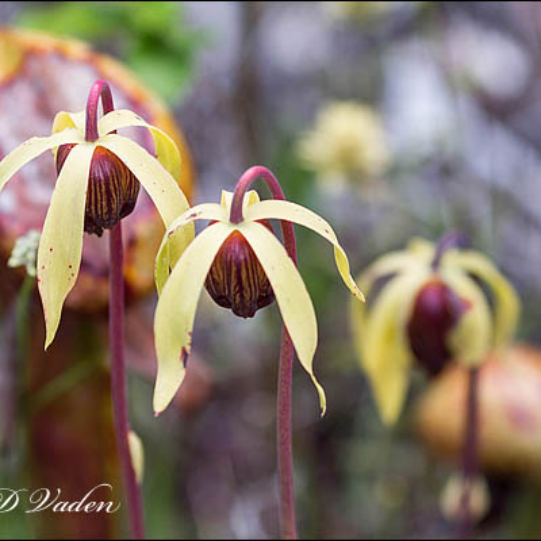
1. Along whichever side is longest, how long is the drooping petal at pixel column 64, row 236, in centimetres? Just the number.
4.3
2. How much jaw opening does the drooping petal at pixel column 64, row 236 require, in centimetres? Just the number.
0.8
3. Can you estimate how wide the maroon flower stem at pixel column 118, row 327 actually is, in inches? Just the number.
0.1
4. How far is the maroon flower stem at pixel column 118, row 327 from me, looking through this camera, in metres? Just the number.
0.306
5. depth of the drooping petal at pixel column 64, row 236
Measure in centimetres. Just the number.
27.8
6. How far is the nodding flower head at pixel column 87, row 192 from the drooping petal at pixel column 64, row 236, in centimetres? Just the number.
1.2
